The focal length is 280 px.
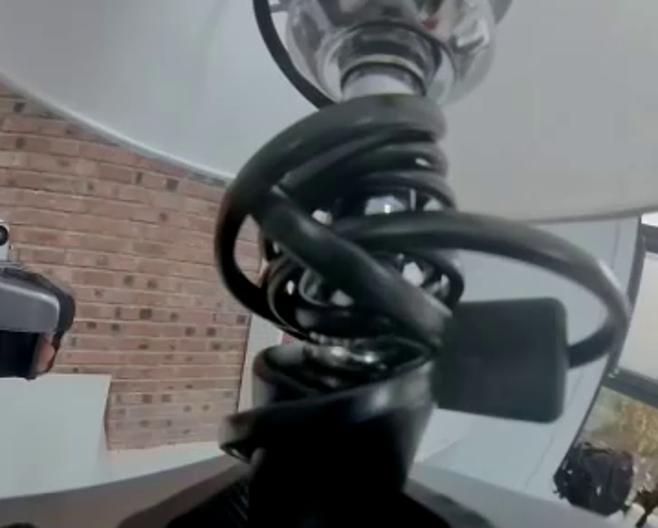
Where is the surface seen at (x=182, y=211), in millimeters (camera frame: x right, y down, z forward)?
(-523, -203, 935)

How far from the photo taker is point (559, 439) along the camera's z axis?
3.447ft

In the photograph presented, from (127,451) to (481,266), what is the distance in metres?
2.121

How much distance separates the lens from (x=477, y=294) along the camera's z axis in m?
1.601

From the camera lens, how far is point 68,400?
0.564 metres

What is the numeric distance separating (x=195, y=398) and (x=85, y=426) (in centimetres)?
54.6

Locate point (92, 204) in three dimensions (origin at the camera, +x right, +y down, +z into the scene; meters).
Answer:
(-0.769, -0.231, 0.749)

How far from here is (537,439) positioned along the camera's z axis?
3.719ft

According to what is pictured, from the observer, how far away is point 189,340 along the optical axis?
989mm

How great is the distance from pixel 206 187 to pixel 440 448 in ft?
4.816

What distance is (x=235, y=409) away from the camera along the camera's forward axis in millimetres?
1133

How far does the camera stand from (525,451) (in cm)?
115.7

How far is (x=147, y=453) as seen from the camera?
0.867 meters

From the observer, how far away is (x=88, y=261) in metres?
0.754

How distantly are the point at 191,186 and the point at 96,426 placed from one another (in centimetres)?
83.7

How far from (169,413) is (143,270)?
24.24 inches

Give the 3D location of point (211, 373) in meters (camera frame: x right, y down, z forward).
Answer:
(-0.503, 0.454, 1.052)
